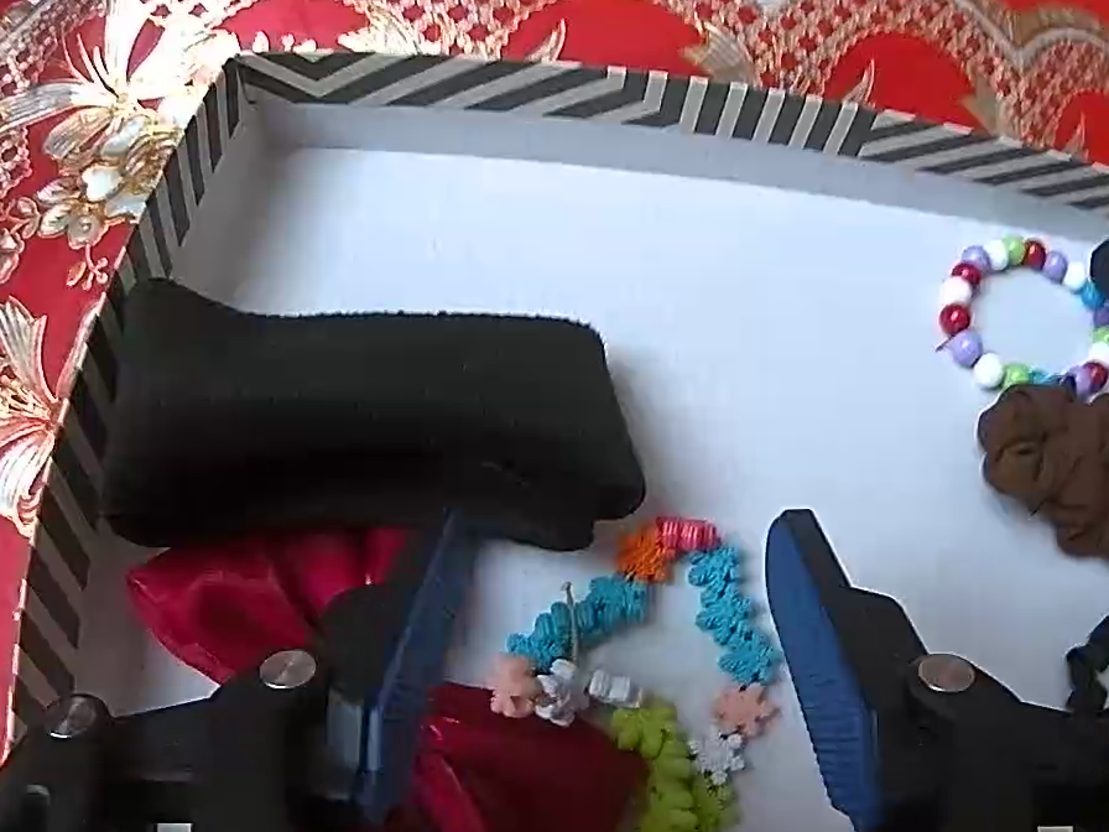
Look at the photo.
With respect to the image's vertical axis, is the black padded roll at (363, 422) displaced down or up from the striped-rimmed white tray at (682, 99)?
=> down
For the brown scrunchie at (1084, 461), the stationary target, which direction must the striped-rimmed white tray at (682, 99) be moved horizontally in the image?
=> right
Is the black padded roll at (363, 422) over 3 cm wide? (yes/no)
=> yes
